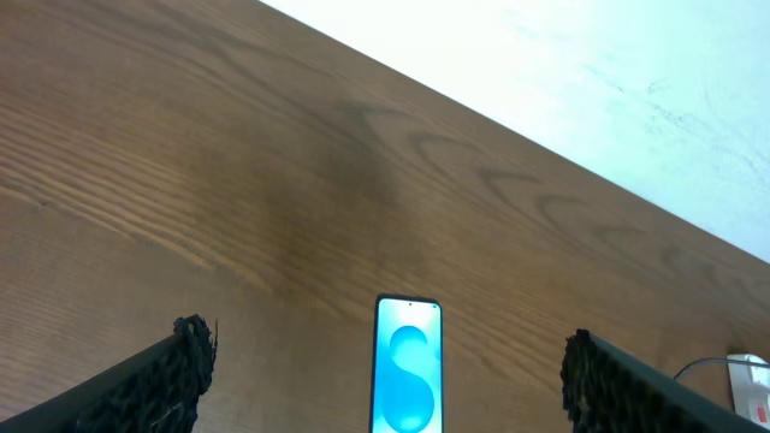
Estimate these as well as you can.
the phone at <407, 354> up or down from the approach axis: down
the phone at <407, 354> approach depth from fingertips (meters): 0.229
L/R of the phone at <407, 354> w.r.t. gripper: right
